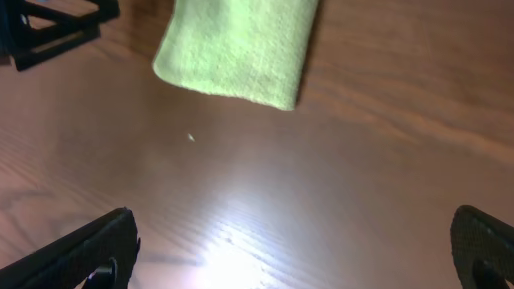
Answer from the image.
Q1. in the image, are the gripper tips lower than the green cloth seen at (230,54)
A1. Yes.

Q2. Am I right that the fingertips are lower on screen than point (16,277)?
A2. No.

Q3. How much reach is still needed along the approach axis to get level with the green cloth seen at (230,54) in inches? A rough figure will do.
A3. Approximately 10 in.

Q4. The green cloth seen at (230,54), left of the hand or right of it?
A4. Left.

